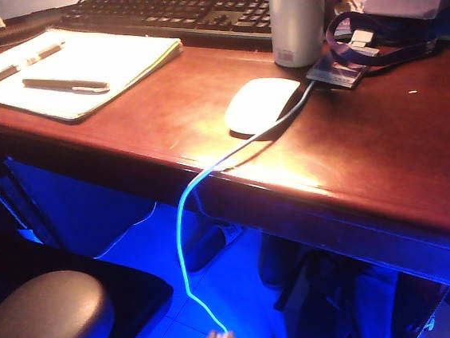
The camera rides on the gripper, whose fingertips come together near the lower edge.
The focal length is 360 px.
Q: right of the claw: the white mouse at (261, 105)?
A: Yes.
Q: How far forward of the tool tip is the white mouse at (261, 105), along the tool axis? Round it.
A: Around 0.32 m.
